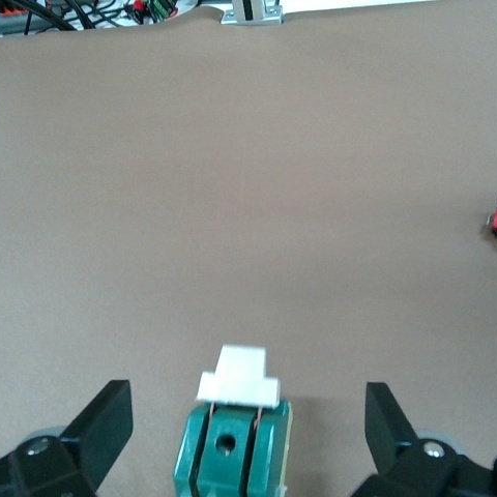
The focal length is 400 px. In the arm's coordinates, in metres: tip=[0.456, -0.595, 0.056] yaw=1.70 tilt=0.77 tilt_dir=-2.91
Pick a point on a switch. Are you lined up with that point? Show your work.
Switch: pixel (231, 440)
Where the gripper would land if lowered straight down: (255, 419)
Gap right in the image ≈ -0.011 m
Gap up in the image ≈ -0.008 m
Image right, in the arm's axes = (cos(yaw), sin(yaw)) = (cos(1.70), sin(1.70)) = (-0.129, 0.992)
Image up, in the arm's axes = (-sin(yaw), cos(yaw)) = (-0.992, -0.129)
Move = gap right * image right + gap up * image up = -0.011 * (-0.129, 0.992) + (-0.008) * (-0.992, -0.129) = (0.009, -0.010) m
Goal = tip + move = (0.456, -0.595) + (0.009, -0.010) = (0.465, -0.605) m
Length of the move = sqrt(0.009^2 + (-0.010)^2) = 0.013 m
Lined up (within 0.02 m)? 0.013 < 0.02, so yes
